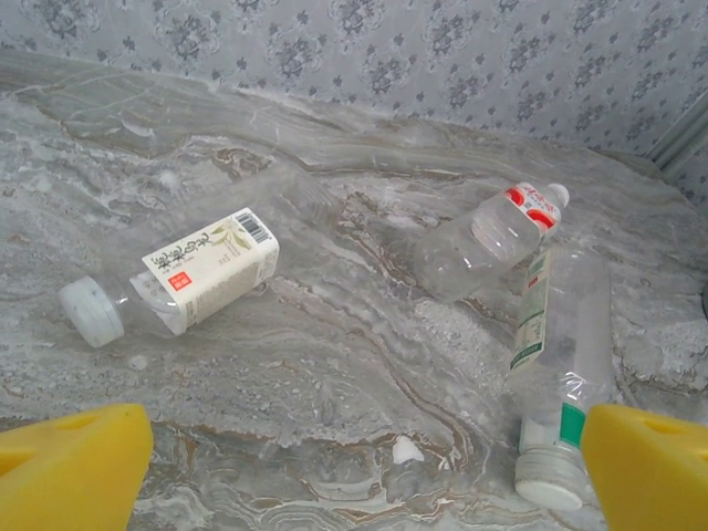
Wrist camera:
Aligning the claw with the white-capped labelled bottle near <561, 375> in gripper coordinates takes 13 centimetres right and 12 centimetres down.
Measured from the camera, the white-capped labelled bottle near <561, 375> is 29 centimetres away.
